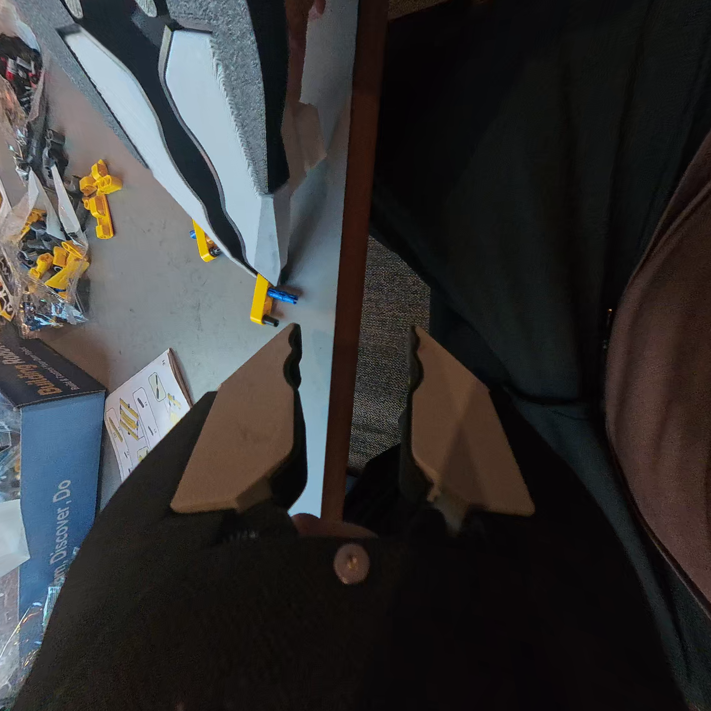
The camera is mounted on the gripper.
The spot at pixel (x=538, y=397) lies at roughly 0.210m from the camera.
In terms of distance to the camera, between the spot at pixel (x=591, y=51) and the spot at pixel (x=223, y=197) the larger belongs to the spot at pixel (x=591, y=51).
Relative to the spot at pixel (x=651, y=480), the spot at pixel (x=389, y=393) is further back by 0.738m.
Measured from the camera, the spot at pixel (x=159, y=362) is 0.229m away.
